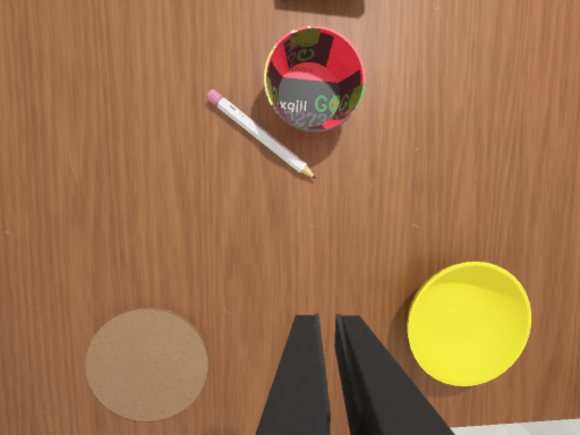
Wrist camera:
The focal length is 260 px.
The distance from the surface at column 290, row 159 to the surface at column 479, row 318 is 0.227 metres.
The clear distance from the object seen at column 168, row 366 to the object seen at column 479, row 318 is 0.171 metres.
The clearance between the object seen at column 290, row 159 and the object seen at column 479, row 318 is 0.124 metres.
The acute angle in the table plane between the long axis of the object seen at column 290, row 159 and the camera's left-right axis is 38 degrees.
